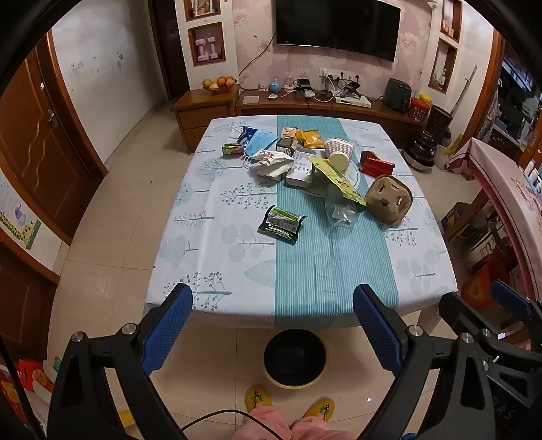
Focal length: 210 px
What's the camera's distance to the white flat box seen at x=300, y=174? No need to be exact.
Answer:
about 18 inches
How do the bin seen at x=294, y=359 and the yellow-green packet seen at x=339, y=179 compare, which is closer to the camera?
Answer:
the yellow-green packet
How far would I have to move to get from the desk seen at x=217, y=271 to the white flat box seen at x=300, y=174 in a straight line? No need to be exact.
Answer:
about 11 inches
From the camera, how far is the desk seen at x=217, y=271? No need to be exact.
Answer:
about 14 inches
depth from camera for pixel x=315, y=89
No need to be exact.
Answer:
about 63 inches
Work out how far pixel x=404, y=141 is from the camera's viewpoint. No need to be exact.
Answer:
about 63 inches
